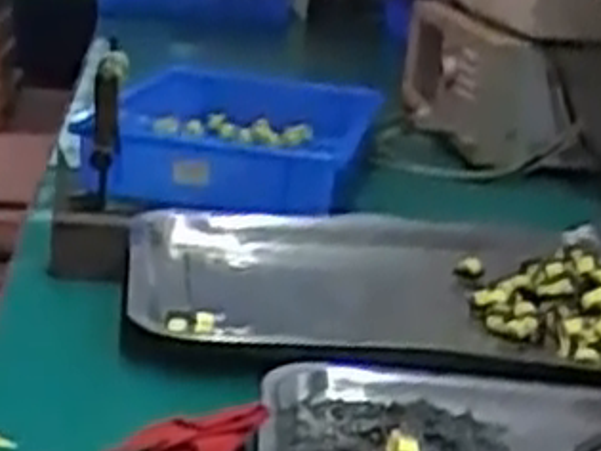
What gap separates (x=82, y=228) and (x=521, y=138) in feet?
1.642

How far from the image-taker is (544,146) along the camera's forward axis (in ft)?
4.072

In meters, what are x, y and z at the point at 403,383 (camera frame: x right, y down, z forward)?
(0.059, 0.091, 0.755)

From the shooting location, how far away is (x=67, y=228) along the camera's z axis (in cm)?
90.1

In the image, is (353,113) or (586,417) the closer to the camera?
(586,417)

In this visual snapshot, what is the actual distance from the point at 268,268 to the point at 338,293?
0.197 ft

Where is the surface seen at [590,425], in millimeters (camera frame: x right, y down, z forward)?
(162, 111, 736)

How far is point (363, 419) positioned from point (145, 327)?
0.495ft

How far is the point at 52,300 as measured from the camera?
0.914 metres

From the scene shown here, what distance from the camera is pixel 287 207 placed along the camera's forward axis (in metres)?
1.080

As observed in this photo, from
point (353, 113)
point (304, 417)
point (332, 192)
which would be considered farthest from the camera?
point (353, 113)

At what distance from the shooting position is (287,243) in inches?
39.60

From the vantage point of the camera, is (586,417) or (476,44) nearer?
(586,417)

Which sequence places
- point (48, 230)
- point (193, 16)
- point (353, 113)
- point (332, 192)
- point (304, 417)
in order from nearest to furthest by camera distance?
point (304, 417) → point (48, 230) → point (332, 192) → point (353, 113) → point (193, 16)

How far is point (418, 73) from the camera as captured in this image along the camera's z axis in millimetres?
1469

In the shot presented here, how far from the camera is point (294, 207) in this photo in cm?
107.6

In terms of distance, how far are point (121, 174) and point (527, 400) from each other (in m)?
0.410

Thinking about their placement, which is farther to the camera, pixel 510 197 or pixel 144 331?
pixel 510 197

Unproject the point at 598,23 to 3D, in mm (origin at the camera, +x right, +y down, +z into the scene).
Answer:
(255, -173, 1144)

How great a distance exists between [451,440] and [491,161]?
583mm

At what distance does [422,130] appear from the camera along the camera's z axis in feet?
4.428

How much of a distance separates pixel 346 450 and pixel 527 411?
4.93 inches

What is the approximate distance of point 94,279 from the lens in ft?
2.975
